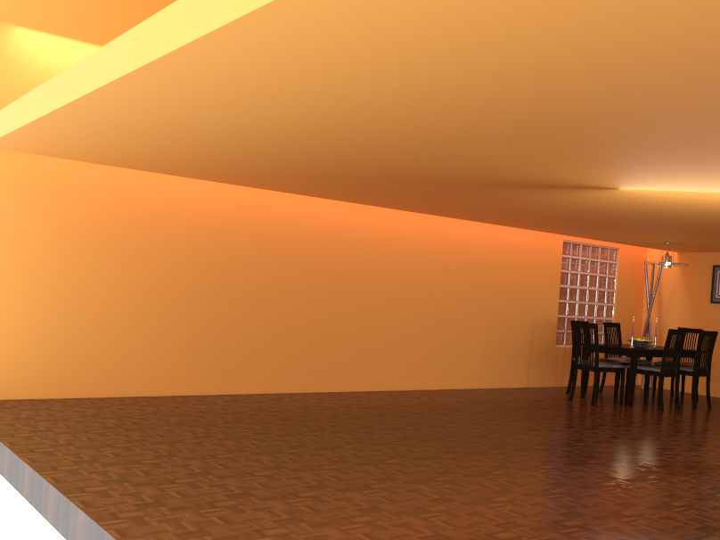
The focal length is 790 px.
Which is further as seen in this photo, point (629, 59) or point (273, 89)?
point (273, 89)

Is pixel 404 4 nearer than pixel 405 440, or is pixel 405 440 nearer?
pixel 404 4

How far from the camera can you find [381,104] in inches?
127

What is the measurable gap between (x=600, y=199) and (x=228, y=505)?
11.4 feet

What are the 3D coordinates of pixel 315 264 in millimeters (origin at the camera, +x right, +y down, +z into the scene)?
(-400, -52, 7177)

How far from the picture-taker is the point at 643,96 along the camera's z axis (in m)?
2.84

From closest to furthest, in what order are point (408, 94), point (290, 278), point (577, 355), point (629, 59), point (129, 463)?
point (629, 59) < point (408, 94) < point (129, 463) < point (290, 278) < point (577, 355)

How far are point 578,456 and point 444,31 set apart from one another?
3488 millimetres

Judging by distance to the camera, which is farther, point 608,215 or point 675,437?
point 608,215

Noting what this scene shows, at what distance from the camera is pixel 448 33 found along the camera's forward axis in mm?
2310

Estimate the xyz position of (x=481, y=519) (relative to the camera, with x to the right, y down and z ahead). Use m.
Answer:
(0.53, 1.08, 3.40)

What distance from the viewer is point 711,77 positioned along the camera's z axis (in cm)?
255

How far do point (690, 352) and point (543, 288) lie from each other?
1698 mm

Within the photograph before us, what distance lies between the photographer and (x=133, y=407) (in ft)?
18.6

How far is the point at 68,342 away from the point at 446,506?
3491mm

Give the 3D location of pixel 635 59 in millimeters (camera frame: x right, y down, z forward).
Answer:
(837, -639, 2426)

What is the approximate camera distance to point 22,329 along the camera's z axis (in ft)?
18.6

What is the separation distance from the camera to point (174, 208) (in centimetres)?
636

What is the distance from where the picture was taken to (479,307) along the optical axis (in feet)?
27.7

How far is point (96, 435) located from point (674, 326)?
7.56m

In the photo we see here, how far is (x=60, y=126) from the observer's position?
4231 millimetres

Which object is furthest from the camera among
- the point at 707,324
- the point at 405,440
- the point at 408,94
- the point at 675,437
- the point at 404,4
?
the point at 707,324

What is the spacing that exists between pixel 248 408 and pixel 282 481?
2.23 metres
